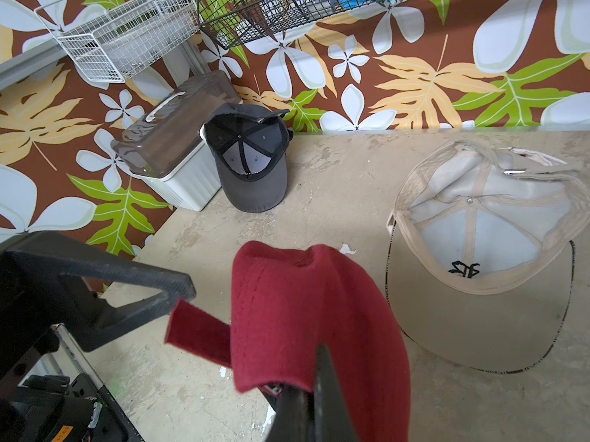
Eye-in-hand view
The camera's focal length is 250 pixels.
Input: How far is the spot at pixel (212, 424) from me, looking through this camera, in cm?
Output: 36.2 cm
Input: Is the spot at pixel (367, 392) set back farther from the camera than the spot at pixel (434, 53)?
Output: no
Input: So which is further, the spot at pixel (499, 65) or the spot at pixel (387, 280)?
Output: the spot at pixel (499, 65)
Input: Estimate the camera's range to the spot at pixel (320, 375). Report lengths in cm.
Output: 7.6 cm
Input: what is distance of the spot at pixel (447, 239) to the camera
Report lengths in cm.
Output: 36.3 cm
